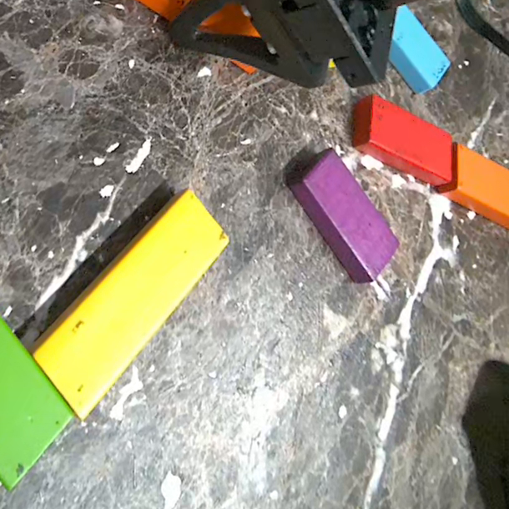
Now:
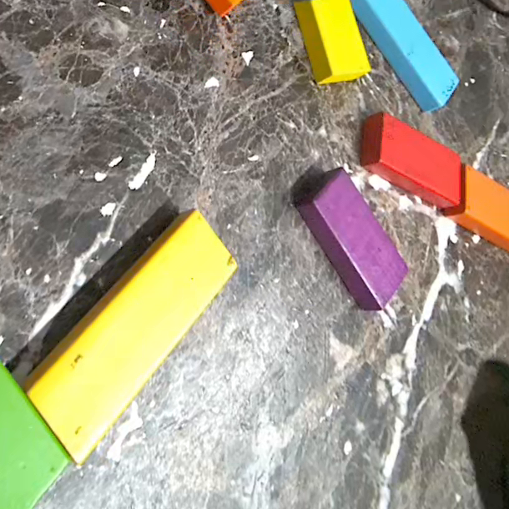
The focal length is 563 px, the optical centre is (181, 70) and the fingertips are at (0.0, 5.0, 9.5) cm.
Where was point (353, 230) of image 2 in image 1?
[344, 207]
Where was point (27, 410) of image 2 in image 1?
[33, 370]
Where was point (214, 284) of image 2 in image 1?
[207, 257]
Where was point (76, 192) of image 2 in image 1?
[76, 176]
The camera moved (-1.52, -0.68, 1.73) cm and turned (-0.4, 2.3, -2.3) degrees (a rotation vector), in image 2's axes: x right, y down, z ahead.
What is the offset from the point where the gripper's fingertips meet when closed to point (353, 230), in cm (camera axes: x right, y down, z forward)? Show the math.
Match in image 1: (344, 207)
Lens distortion: small
Corrected for the turn = (344, 207) rotated by (0.4, -2.3, 2.3) degrees = (314, 207)
Shift in x = 314 − 353 = -39 px
Pixels from centre = 314 − 181 = 133 px
Depth = (focal length × move right − pixels from centre × move ahead) / shift = (563 × (-1.52) − 133 × 1.73) / (-39) = (-855.76 − 230.09) / (-39) = -1085.85 / (-39) = 27.8 cm
Right of the camera ≈ 8.6 cm
Down from the camera ≈ 7.5 cm
From the fingertips = (right, down, depth) − fingertips = (8.6, 7.5, 27.8) − (0.0, 5.0, 9.5) = (8.6, 2.5, 18.3) cm
Between the fingers? no
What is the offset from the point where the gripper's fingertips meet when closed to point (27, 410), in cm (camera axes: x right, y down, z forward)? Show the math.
Match in image 1: (33, 370)
Lens distortion: small
Corrected for the turn = (33, 370) rotated by (0.4, -2.3, 2.3) degrees = (-3, 362)
Shift in y = 362 − 410 = -48 px
Pixels from centre = 362 − 70 = 292 px
Depth = (focal length × move down − pixels from centre × move ahead) / shift = (563 × (-0.68) − 292 × 1.73) / (-48) = (-382.84 − 505.16) / (-48) = -888 / (-48) = 18.5 cm
Right of the camera ≈ -5.1 cm
Down from the camera ≈ 10.5 cm
From the fingertips = (right, down, depth) − fingertips = (-5.1, 10.5, 18.5) − (0.0, 5.0, 9.5) = (-5.1, 5.5, 9.0) cm
Between the fingers? no
